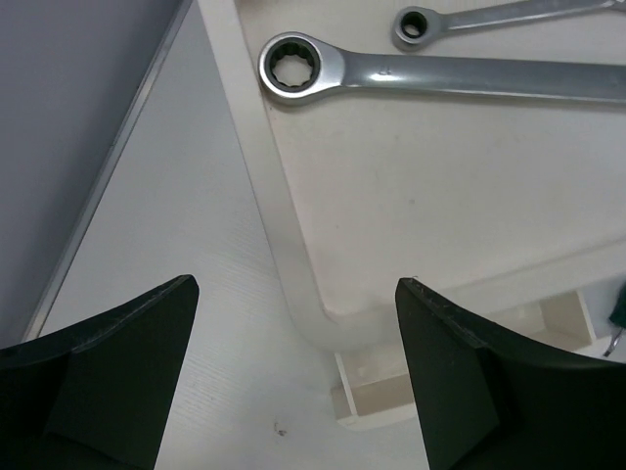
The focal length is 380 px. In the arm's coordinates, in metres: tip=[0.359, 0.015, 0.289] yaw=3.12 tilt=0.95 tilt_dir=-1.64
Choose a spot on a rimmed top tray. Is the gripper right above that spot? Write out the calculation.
Rimmed top tray: pixel (285, 255)
Going straight down, the gripper lands at: (293, 282)
Error right in the picture ≈ -0.004 m
Error up in the picture ≈ 0.012 m
Picture right, in the arm's axes = (cos(yaw), sin(yaw)) = (cos(3.12), sin(3.12)) = (-1.000, 0.022)
Picture up, in the arm's axes = (-sin(yaw), cos(yaw)) = (-0.022, -1.000)
Move = error right × picture right + error up × picture up = -0.004 × (-1.000, 0.022) + 0.012 × (-0.022, -1.000) = (0.004, -0.012) m
New position = tip + move = (0.359, 0.015) + (0.004, -0.012) = (0.363, 0.003) m
Length of the move = √(0.004² + (-0.012)²) = 0.013 m
Lined up (within 0.02 m)? 0.013 < 0.02, so yes
